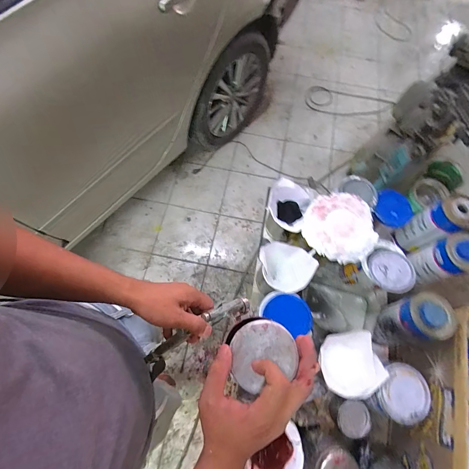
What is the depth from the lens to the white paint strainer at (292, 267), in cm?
64.9
